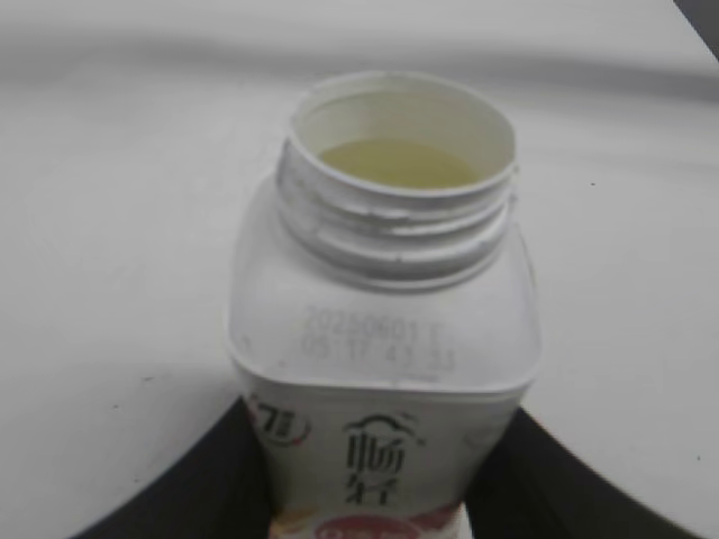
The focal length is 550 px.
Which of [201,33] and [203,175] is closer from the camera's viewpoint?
[203,175]

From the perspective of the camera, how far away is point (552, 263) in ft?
0.726

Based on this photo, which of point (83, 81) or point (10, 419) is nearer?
point (10, 419)

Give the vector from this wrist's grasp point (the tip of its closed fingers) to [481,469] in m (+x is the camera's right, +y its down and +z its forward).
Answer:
(0.019, 0.003, -0.022)

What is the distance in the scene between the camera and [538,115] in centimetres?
30.7

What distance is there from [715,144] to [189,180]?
267 millimetres

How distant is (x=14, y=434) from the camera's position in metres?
0.157

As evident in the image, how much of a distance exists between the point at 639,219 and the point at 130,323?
210 millimetres

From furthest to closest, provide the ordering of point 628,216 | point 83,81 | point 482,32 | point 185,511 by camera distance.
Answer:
point 482,32 → point 83,81 → point 628,216 → point 185,511

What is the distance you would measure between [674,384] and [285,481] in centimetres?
14.4

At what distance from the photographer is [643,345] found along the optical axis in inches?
7.58

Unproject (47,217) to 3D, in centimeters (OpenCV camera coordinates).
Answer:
(-12.7, -1.4, 22.8)

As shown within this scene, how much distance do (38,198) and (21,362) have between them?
0.296 ft

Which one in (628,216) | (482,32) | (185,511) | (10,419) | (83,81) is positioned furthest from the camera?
(482,32)

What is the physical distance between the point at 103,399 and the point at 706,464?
0.178 metres

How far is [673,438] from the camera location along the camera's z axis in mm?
167

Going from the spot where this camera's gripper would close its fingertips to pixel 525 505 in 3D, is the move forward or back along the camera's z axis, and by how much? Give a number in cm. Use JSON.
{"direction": "back", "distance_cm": 4.3}

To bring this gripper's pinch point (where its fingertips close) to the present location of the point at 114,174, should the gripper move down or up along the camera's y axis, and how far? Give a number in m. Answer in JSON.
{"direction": "up", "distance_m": 0.070}

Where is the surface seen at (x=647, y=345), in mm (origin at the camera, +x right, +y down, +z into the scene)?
(100, 33, 193)

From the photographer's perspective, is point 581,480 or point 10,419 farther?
point 10,419

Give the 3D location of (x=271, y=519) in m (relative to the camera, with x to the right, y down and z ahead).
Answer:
(-0.016, 0.050, 0.103)

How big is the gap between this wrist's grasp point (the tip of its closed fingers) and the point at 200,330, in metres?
0.088

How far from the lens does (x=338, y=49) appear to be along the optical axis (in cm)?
36.6

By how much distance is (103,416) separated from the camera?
16.2 centimetres

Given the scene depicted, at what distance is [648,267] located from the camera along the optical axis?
22.1 cm

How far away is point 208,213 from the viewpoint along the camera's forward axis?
236 millimetres

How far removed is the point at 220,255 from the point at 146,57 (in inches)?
7.67
